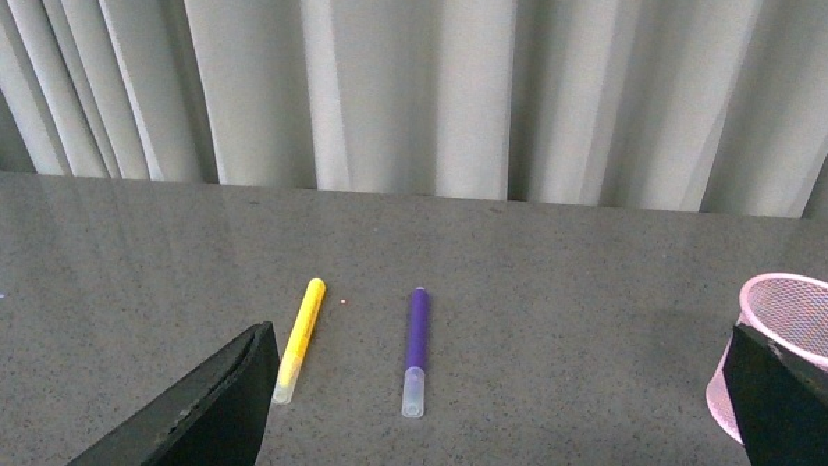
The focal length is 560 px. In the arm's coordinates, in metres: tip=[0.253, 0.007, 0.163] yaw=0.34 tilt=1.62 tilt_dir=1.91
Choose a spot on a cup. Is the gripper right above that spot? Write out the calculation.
Cup: pixel (820, 328)
Spot straight below the gripper: below the image
Error right in the image ≈ 0.262 m
Error up in the image ≈ 0.230 m
Image right, in the arm's axes = (cos(yaw), sin(yaw)) = (cos(0.34), sin(0.34)) = (0.943, 0.333)
Image up, in the arm's axes = (-sin(yaw), cos(yaw)) = (-0.333, 0.943)
Move = error right × image right + error up × image up = 0.262 × (0.943, 0.333) + 0.230 × (-0.333, 0.943) = (0.170, 0.304) m
New position = tip + move = (0.253, 0.007) + (0.170, 0.304) = (0.423, 0.311) m
Length of the move = √(0.170² + 0.304²) = 0.348 m
Lined up (within 0.02 m)? 0.348 ≥ 0.02, so no
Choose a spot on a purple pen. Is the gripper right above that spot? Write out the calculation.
Purple pen: pixel (415, 349)
Spot straight below the gripper: below the image
Error right in the image ≈ -0.025 m
Error up in the image ≈ 0.265 m
Image right, in the arm's axes = (cos(yaw), sin(yaw)) = (cos(0.34), sin(0.34)) = (0.943, 0.333)
Image up, in the arm's axes = (-sin(yaw), cos(yaw)) = (-0.333, 0.943)
Move = error right × image right + error up × image up = -0.025 × (0.943, 0.333) + 0.265 × (-0.333, 0.943) = (-0.112, 0.242) m
New position = tip + move = (0.253, 0.007) + (-0.112, 0.242) = (0.141, 0.249) m
Length of the move = √((-0.112)² + 0.242²) = 0.267 m
Lined up (within 0.02 m)? 0.267 ≥ 0.02, so no
